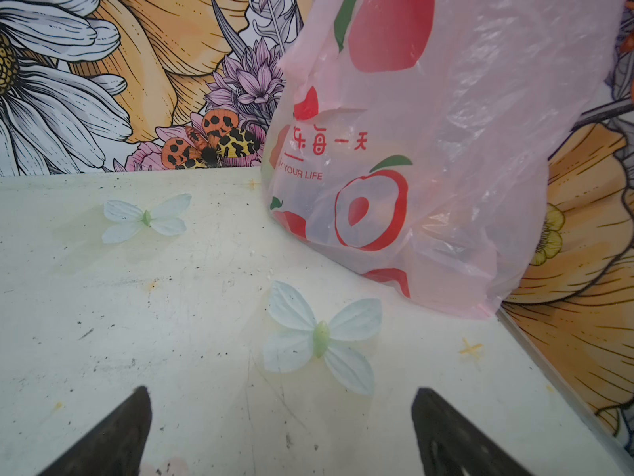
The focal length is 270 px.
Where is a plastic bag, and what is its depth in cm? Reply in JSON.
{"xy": [434, 100], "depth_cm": 15.6}
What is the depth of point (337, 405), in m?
0.185
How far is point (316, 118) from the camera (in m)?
0.205
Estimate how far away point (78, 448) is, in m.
0.065
